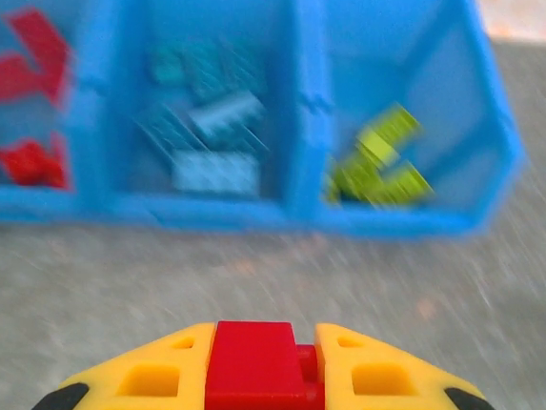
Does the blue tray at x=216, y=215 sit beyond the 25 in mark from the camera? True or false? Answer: False
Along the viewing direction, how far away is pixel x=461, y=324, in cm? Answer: 33.5 cm, roughly.
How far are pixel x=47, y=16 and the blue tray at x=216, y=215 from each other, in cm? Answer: Approximately 28.2 cm.
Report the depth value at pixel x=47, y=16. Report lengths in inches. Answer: It's 14.4 in away.
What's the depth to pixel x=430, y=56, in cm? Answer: I'd say 37.9 cm.
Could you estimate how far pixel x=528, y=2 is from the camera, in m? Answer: Its depth is about 0.477 m.
